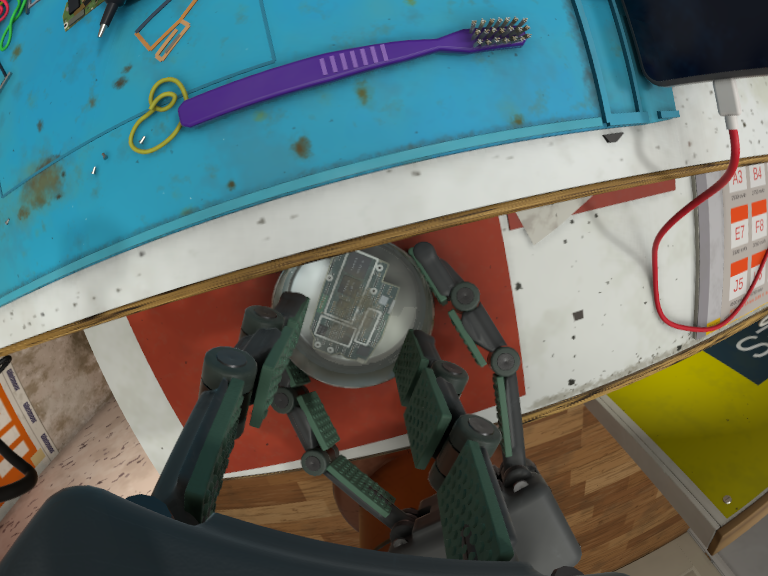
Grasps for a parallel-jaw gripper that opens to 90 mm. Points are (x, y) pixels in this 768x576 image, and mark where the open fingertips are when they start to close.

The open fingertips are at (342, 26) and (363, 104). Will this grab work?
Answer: Yes

